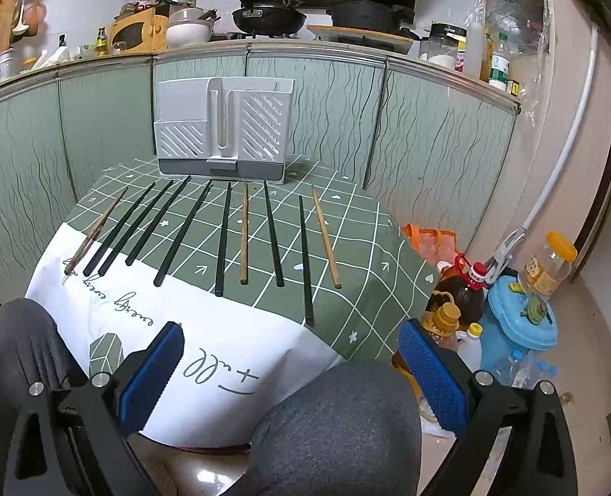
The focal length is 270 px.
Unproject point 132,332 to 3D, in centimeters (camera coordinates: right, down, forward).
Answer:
(-14.8, 7.3, 18.4)

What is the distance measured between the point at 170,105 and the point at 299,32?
1.12 m

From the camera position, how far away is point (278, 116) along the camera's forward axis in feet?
1.24

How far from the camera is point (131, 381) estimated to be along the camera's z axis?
0.06 metres

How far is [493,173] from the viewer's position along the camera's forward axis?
677mm

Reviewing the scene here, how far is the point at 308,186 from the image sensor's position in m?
0.46

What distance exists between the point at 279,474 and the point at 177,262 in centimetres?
23.1

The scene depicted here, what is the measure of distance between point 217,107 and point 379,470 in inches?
19.18

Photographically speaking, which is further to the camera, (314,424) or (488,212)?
(488,212)

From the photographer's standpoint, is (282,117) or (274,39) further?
(274,39)

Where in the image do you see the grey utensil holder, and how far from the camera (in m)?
(223, 129), 0.393 m

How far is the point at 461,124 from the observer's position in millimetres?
633

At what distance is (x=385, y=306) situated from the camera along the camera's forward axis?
0.31m

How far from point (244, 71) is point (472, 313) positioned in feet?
3.23

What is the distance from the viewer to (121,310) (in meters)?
0.20

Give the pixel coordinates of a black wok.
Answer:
(268, 17)

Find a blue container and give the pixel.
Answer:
[521, 321]

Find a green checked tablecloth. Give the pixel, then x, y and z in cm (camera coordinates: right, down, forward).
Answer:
(361,252), at (6.8, 0.5, 32.0)

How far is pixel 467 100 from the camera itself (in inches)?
23.08

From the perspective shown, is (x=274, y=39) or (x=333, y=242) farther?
(x=274, y=39)

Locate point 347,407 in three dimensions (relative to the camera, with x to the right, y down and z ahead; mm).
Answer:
(36, 128, 185)
